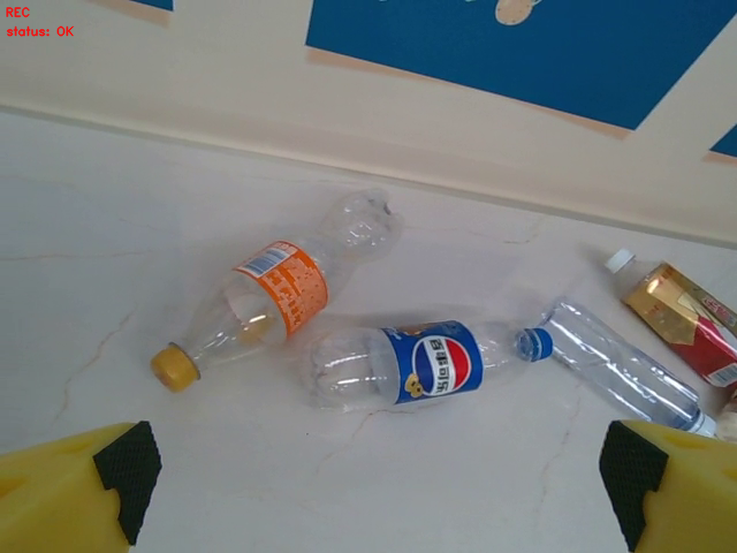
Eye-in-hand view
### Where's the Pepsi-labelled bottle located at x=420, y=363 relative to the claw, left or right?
Right.

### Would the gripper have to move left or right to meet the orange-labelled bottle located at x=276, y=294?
Left.

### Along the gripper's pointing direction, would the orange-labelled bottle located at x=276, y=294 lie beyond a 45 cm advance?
No.

